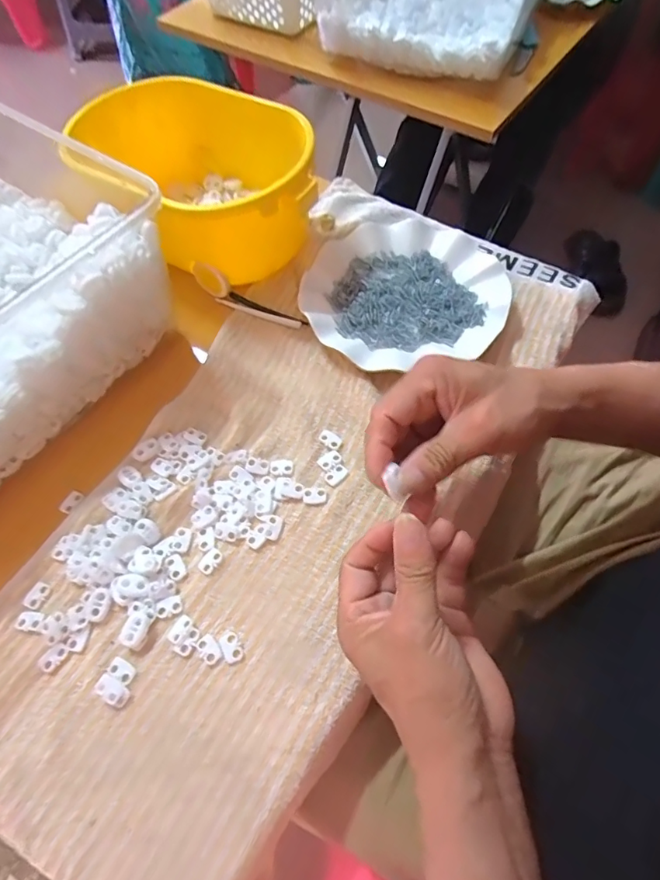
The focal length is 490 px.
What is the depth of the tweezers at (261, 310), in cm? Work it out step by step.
Opposite edges: (223, 296), (302, 327)
Actual size parallel to the image plane ≈ 8.1 cm
Size in pixels = sqrt((302 - 223)^2 + (327 - 296)^2) = 85 px
Depth = focal length * actual size / size in pixels = 490 * 8.1 / 85 = 46.7 cm
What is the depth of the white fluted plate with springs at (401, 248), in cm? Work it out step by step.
Opposite edges: (297, 294), (512, 294)
Actual size parallel to the image plane ≈ 20.4 cm
Size in pixels = 512 - 297 = 215 px
Depth = focal length * actual size / size in pixels = 490 * 20.4 / 215 = 46.5 cm
